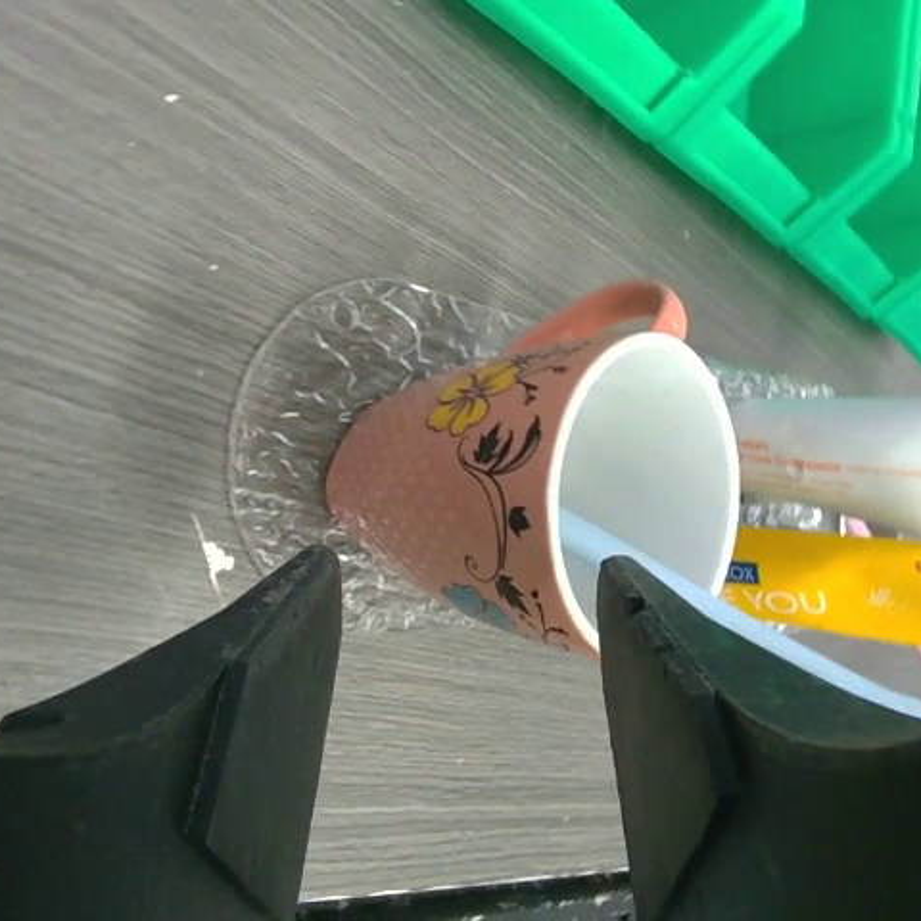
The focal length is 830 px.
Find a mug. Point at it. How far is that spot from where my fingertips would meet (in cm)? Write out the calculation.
Where the fingertips would meet: pixel (465, 565), depth ≈ 14.9 cm
Mug: pixel (618, 449), depth ≈ 23.7 cm
Ahead = object depth - fingertip depth = 23.7 - 14.9 = 8.8 cm
Right of the fingertips ≈ 4.2 cm
Down from the fingertips ≈ -2.2 cm
Distance = √(ahead² + right² + down²) = √(8.8² + 4.2² + (-2.2)²) = 10.0 cm
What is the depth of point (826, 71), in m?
0.411
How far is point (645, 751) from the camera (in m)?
0.106
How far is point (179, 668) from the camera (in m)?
0.089
